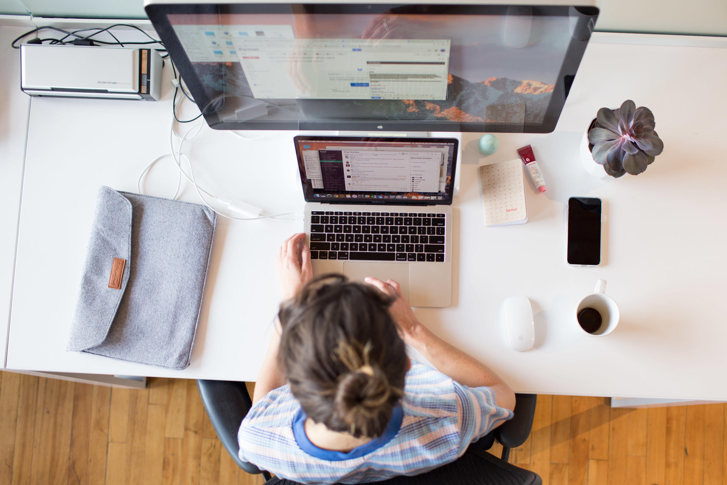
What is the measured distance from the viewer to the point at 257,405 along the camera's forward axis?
2.89 ft

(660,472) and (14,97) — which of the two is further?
(660,472)

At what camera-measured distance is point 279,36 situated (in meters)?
0.64

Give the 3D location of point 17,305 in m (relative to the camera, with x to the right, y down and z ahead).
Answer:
(-0.82, 0.15, 1.01)

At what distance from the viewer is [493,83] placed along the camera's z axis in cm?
76

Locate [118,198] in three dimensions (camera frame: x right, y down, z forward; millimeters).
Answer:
(-581, -104, 1007)

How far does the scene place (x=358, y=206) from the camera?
1004 millimetres

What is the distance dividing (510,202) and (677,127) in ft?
1.50

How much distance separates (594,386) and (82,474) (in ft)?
5.89

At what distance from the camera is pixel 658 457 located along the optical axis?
5.14ft

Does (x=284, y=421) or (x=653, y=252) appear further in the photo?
(x=653, y=252)

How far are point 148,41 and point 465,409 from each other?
117 centimetres

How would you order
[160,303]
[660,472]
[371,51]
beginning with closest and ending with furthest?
[371,51] → [160,303] → [660,472]

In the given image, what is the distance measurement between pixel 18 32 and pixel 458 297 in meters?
1.31

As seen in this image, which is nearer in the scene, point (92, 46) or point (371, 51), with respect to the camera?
point (371, 51)

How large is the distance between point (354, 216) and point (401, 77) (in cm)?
36

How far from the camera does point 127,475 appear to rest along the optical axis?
160 centimetres

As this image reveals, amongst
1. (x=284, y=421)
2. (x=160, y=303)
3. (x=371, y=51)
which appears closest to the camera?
(x=371, y=51)

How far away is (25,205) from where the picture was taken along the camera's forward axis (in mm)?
1045

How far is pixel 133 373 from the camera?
3.25 feet

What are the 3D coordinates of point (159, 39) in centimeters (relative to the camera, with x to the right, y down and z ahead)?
(-55, -54, 114)

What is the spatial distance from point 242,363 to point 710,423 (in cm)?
172

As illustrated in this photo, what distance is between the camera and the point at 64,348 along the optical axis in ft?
3.28
